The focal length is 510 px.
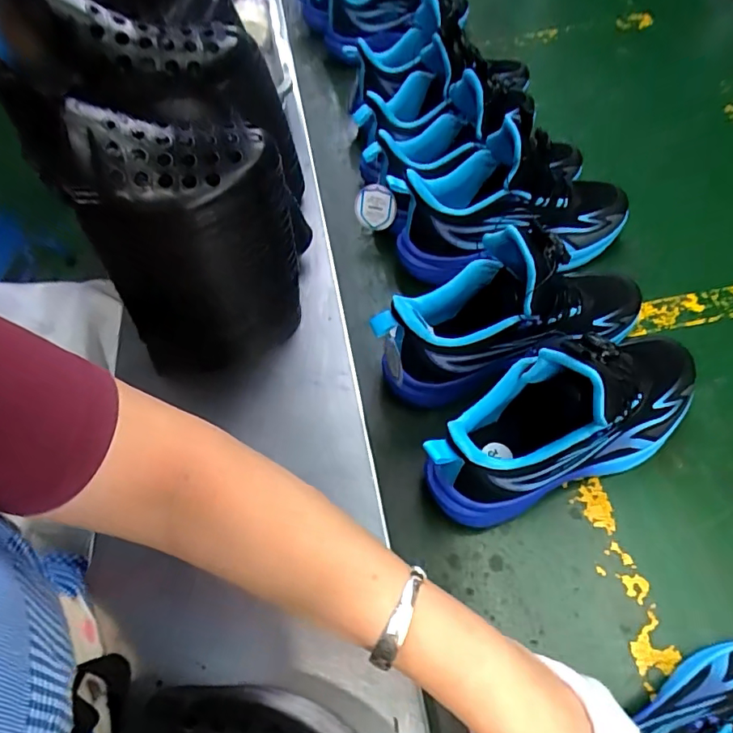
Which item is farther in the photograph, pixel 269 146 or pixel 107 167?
pixel 269 146

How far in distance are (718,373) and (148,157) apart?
0.521 meters

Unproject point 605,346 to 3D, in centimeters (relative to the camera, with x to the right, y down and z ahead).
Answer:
(15.6, -1.3, 33.2)

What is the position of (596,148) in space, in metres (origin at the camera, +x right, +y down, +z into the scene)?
(0.338, -0.320, 0.745)

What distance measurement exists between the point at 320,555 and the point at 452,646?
0.241 ft

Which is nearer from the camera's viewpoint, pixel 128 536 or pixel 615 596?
pixel 128 536

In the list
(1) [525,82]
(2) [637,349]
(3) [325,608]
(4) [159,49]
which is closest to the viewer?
(3) [325,608]

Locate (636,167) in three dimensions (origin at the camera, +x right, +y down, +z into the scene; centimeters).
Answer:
(41.8, -30.7, 78.6)

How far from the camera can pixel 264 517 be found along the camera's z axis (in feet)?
0.836

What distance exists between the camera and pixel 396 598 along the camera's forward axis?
0.245m

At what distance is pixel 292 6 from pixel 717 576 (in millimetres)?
1193

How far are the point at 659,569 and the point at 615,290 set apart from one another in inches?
9.41

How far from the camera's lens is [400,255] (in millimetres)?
560

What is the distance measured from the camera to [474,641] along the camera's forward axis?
9.23 inches

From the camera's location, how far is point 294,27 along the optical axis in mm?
1028

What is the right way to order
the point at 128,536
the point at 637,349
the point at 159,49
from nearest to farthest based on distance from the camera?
the point at 128,536
the point at 159,49
the point at 637,349

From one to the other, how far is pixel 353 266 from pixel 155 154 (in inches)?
11.23

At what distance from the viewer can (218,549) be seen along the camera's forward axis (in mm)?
261

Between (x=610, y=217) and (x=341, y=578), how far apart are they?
1.550ft

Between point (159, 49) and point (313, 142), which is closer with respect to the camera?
point (159, 49)

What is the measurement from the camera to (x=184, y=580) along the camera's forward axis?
0.599 meters

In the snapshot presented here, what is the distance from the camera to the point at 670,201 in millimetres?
839

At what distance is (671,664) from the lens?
14.20 inches
